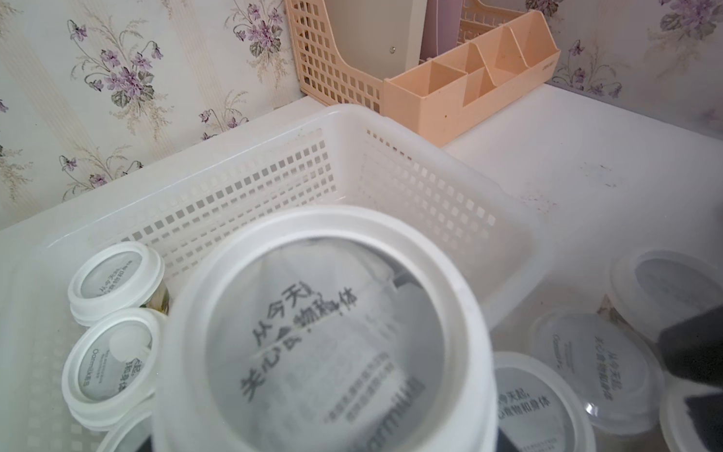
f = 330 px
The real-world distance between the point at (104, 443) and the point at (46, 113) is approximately 46.3 cm.
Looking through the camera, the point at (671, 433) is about 19.4 cm away.
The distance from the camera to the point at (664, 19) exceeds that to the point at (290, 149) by 15.7 cm.
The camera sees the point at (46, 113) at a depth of 40.9 cm.
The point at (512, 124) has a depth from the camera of 49.9 cm.
